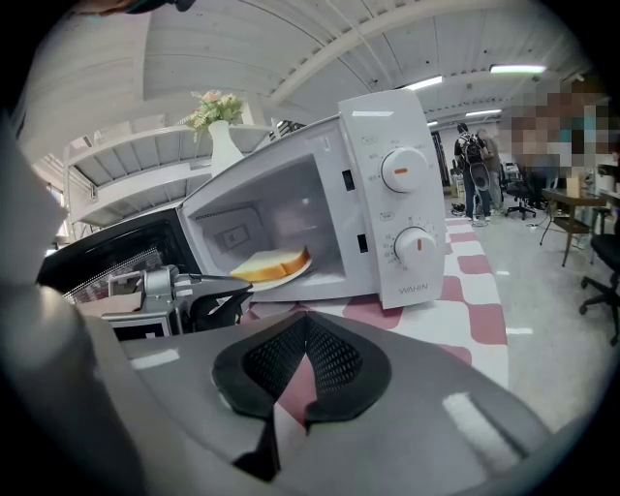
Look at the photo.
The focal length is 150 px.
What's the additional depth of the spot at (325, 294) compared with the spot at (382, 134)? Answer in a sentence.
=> The spot at (325, 294) is 109 mm farther back.
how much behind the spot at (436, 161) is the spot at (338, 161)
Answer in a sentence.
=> It's 54 mm deeper.
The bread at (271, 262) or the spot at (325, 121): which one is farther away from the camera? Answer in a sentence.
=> The bread at (271, 262) lies farther out.
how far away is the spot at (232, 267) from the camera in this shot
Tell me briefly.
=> Approximately 349 mm.
